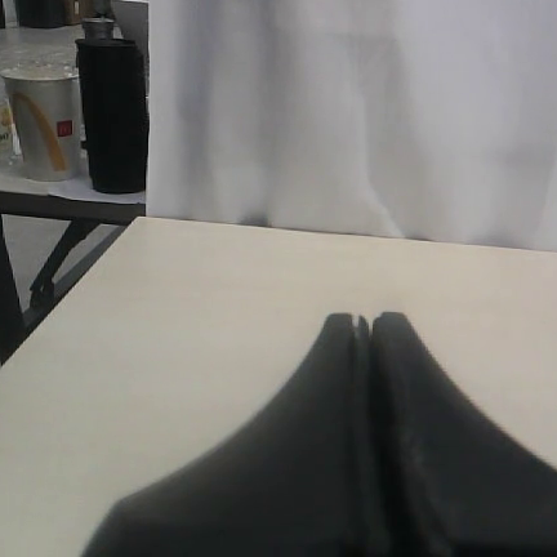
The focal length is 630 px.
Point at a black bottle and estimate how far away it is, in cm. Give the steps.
Location: (115, 114)
Edges: (107, 18), (119, 193)
Apparent span = sqrt((119 - 107)**2 + (193 - 18)**2) = 175 px
True span ~ 22.1 cm
Distance = focal length * true span / apparent span = 630 * 22.1 / 175 = 79.6 cm
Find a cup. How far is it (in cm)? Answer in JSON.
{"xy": [44, 121], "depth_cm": 78.0}
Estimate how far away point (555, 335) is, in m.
0.553
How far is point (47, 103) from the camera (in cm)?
77.2
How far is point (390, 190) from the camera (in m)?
0.690
